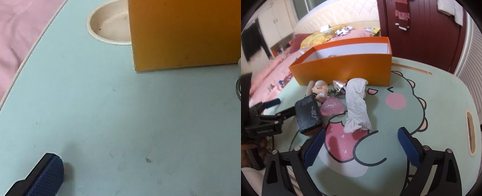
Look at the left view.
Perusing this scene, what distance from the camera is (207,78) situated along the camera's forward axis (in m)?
0.144

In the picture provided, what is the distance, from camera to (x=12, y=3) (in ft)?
1.212

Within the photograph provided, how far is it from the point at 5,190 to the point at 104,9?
0.184m

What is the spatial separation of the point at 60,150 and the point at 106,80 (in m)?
0.056

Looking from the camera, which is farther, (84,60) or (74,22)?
(74,22)

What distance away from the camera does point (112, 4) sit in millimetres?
223

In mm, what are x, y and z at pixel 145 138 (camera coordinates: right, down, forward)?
(13, 23, 125)

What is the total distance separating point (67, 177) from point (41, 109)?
5.2 centimetres

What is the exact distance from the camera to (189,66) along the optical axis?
15.1 centimetres

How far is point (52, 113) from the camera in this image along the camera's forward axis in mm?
145

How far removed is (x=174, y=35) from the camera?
0.431ft

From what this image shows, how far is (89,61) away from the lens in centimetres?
16.9

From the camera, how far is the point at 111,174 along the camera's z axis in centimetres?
11.5

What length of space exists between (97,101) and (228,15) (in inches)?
3.80

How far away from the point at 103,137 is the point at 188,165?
0.049 m

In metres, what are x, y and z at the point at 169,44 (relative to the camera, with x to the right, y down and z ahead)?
(0.030, -0.033, 0.136)

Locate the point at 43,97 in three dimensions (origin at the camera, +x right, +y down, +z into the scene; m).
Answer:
(-0.054, 0.000, 0.154)

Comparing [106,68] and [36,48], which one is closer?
[106,68]

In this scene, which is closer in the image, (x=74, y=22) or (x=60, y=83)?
(x=60, y=83)

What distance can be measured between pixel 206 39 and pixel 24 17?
0.297 meters

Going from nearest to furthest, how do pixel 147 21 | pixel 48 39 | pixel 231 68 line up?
pixel 147 21, pixel 231 68, pixel 48 39

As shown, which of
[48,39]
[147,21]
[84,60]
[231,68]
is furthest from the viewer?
[48,39]

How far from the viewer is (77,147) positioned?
12.7 cm
